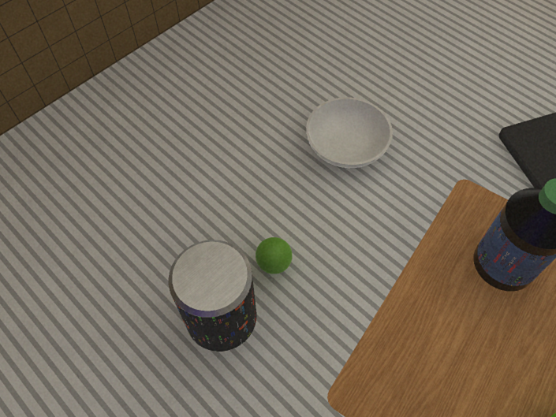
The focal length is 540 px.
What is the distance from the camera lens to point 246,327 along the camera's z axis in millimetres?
526

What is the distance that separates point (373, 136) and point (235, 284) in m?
0.308

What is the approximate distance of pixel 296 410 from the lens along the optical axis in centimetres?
52.3

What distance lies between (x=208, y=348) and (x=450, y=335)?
248mm

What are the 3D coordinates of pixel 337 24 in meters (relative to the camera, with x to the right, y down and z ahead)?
(0.089, -0.273, 0.802)

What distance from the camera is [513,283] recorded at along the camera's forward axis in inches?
22.27

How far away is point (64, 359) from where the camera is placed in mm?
549

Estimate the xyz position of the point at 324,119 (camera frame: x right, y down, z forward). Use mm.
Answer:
(59, -114, 691)

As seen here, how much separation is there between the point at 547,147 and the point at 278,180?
335 millimetres

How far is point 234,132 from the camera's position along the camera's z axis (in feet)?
2.290

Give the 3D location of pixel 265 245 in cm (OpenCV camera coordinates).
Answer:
(-1.3, 3.9, 57.2)

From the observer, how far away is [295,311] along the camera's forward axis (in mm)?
574

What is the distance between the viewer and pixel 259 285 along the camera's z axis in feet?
1.933

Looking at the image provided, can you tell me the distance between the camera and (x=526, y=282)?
0.566 meters

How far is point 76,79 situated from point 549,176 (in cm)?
61.7

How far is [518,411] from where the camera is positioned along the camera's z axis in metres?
0.521

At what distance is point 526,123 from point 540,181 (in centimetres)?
8.9
